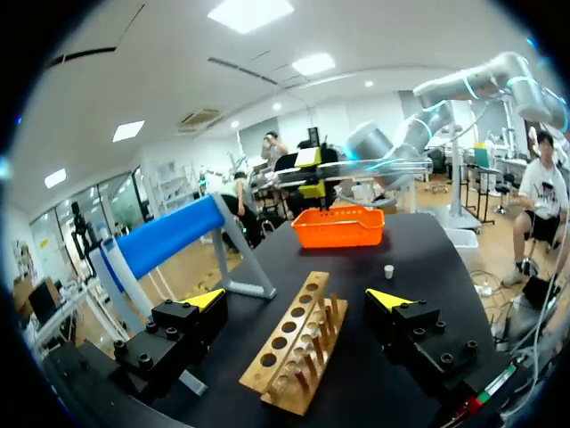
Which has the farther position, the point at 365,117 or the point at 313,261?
the point at 365,117

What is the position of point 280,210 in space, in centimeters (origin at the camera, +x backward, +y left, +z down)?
(-336.6, 23.6, -22.1)

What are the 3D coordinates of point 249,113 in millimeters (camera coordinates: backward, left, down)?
(-4186, 1142, -2815)

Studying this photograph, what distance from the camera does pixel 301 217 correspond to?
0.690m

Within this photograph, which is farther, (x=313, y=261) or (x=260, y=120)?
(x=260, y=120)

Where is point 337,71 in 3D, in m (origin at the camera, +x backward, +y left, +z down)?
(-2.722, -0.844, -2.932)

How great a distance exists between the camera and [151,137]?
312.7 cm

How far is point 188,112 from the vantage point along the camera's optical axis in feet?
9.463

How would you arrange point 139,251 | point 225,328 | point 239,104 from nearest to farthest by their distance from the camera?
point 139,251 < point 225,328 < point 239,104

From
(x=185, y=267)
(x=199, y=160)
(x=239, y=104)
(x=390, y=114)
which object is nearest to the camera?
(x=185, y=267)

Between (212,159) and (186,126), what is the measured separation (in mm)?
1672

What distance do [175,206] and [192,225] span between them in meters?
4.683

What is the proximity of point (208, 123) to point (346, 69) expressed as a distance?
3.547m

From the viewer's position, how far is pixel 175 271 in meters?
2.430

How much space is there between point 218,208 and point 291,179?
219mm

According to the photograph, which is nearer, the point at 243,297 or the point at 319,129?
the point at 243,297

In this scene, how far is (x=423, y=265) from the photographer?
38.9 centimetres

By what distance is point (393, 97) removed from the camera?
3775mm

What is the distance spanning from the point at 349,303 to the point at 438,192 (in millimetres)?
3936

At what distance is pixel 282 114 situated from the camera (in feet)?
16.862

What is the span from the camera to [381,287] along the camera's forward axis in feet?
1.227

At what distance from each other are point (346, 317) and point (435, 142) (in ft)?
17.826

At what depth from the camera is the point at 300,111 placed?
490.8 centimetres
